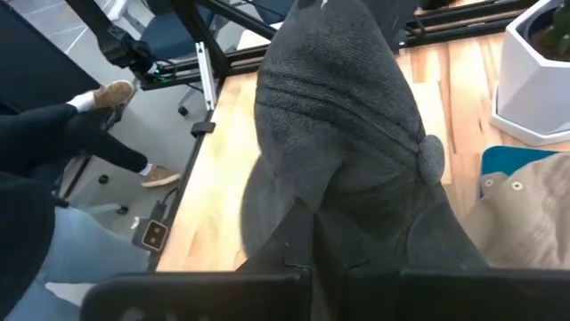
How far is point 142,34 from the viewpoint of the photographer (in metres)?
1.71

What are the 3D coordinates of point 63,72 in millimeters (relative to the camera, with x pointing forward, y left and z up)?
(1957, 1498, 616)

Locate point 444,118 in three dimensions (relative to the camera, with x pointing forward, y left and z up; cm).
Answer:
(46.3, -26.2, 7.2)

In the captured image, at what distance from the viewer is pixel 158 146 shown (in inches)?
78.63

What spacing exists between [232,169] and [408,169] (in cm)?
46.9

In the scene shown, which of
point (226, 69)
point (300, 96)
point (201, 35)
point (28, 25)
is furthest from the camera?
point (28, 25)

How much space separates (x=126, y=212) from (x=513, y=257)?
1873 millimetres

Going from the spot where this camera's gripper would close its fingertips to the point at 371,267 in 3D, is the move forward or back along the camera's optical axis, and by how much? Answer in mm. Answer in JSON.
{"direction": "back", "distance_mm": 50}

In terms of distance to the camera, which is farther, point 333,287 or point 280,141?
point 280,141

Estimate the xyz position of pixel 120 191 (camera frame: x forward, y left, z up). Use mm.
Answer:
(1842, 1039, -182)

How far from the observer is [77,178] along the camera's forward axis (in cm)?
207.5

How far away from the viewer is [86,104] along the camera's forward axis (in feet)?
4.68

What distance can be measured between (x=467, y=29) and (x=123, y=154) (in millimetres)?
1634

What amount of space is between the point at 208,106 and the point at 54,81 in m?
1.84

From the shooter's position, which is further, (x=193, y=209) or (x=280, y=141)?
(x=193, y=209)

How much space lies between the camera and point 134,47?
0.72 m

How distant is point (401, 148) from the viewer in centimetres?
11.3

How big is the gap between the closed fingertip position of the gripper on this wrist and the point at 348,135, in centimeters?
3.3

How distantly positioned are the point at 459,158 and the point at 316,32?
402mm

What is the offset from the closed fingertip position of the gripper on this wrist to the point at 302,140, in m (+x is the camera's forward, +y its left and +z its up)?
(0.000, 0.003, 0.027)

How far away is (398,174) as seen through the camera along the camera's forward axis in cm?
11.4

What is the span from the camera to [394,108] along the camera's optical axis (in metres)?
0.11

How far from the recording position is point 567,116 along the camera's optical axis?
342 mm

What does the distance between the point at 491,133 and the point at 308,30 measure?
0.44 m

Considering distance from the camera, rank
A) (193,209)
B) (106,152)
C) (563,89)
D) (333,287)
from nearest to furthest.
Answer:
(333,287) → (563,89) → (193,209) → (106,152)

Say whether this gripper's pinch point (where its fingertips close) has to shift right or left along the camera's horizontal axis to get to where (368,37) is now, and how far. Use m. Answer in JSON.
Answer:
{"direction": "right", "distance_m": 0.021}

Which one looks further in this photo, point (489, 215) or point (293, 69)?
point (489, 215)
